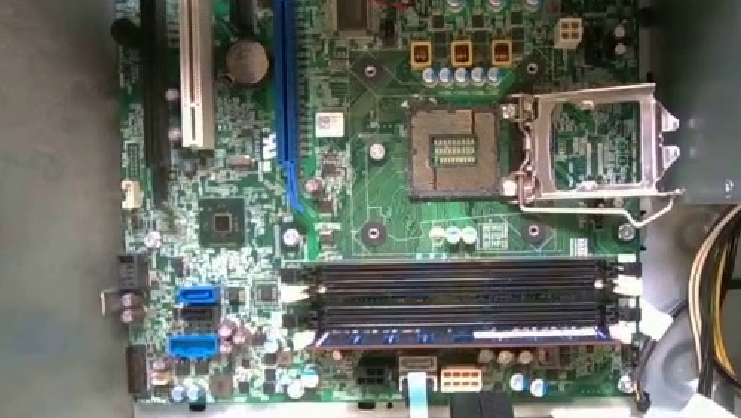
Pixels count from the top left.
distance from camera to the ram at (459, 335) (inches) ... 10.2
the open processor socket at (459, 150) real width (inches) ... 1.6
